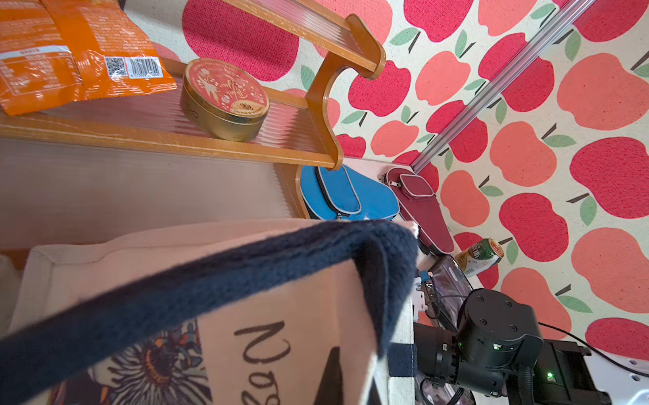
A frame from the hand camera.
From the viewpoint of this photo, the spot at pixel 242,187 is 49.9 centimeters away.
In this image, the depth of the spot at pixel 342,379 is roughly 7.5 centimeters.
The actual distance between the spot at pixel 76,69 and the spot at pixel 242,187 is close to 27.3 centimeters.
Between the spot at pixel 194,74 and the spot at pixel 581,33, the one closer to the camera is the spot at pixel 194,74.
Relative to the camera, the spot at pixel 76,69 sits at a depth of 24.8 centimeters.
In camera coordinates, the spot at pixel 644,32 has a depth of 53.5 centimeters.
